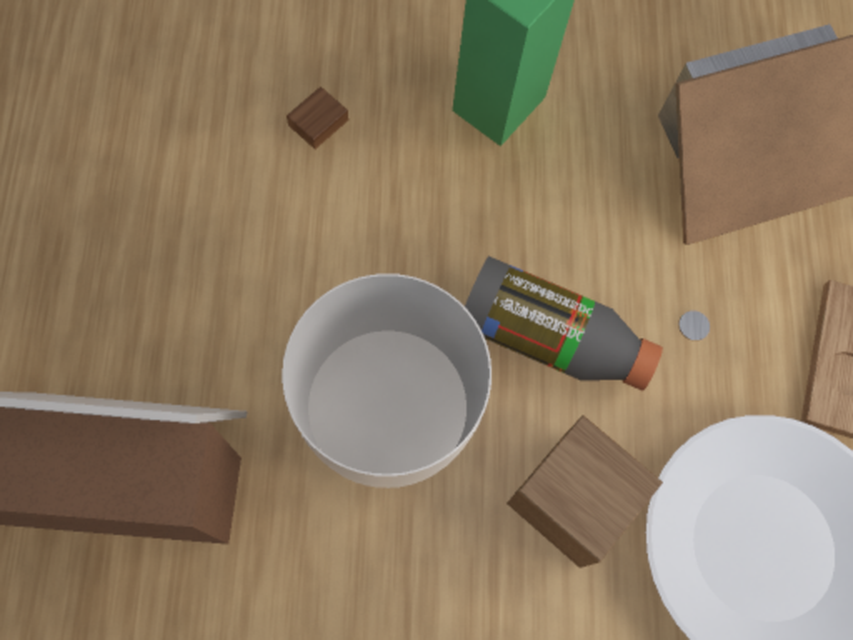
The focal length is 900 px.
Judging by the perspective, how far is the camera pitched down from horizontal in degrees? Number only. 71
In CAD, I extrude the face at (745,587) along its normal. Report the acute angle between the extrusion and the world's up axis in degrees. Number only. 0
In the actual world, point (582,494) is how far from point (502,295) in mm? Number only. 125
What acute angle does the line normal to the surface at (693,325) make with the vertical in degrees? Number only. 0
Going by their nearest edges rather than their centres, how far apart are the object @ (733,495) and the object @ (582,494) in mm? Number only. 4
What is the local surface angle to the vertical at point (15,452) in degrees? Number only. 90
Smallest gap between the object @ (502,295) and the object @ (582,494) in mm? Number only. 30
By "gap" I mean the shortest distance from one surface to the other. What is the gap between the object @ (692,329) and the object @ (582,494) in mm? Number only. 103
